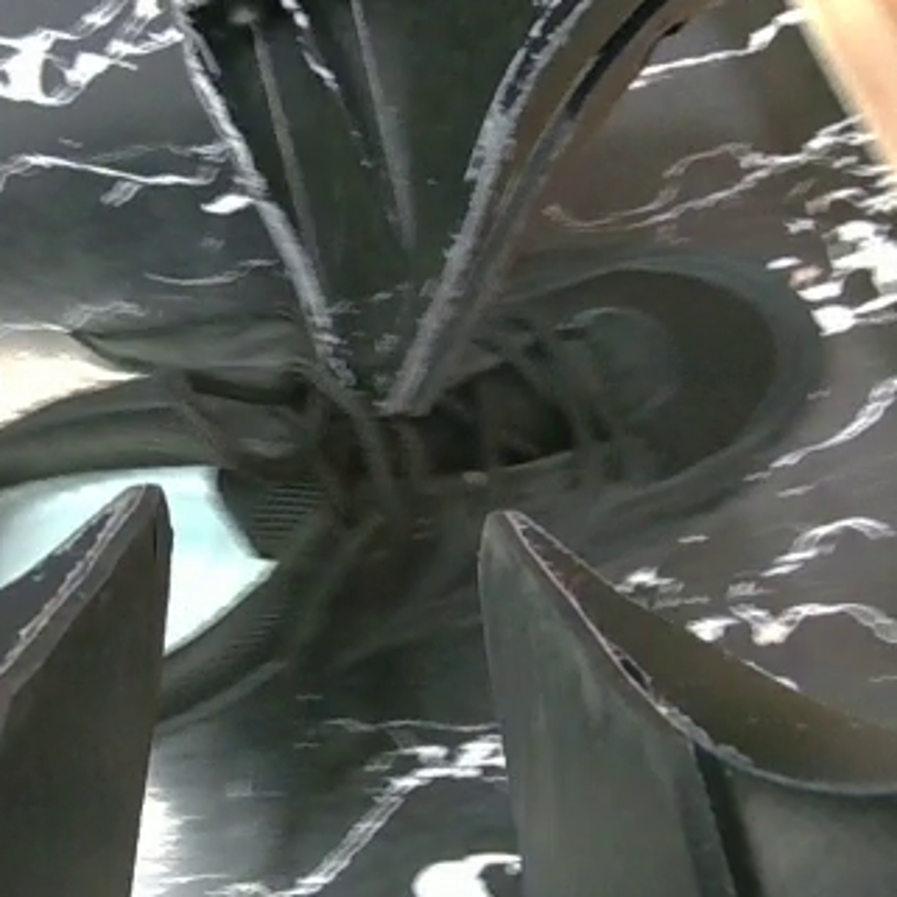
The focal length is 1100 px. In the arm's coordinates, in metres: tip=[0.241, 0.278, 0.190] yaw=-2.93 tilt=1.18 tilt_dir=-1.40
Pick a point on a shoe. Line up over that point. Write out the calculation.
Shoe: at (635, 381)
Going straight down, the gripper lands at: (286, 601)
Gap right in the picture ≈ 0.088 m
Gap up in the picture ≈ 0.058 m
Picture right, in the arm's axes = (cos(yaw), sin(yaw)) = (cos(-2.93), sin(-2.93)) = (-0.978, -0.210)
Picture up, in the arm's axes = (-sin(yaw), cos(yaw)) = (0.210, -0.978)
Move = gap right * picture right + gap up * picture up = 0.088 * (-0.978, -0.210) + 0.058 * (0.210, -0.978) = (-0.074, -0.075) m
Target = tip + move = (0.241, 0.278) + (-0.074, -0.075) = (0.167, 0.203) m
Distance to move = sqrt((-0.074)^2 + (-0.075)^2) = 0.105 m
Lined up to begin with (within 0.02 m)? 0.105 >= 0.02, so no
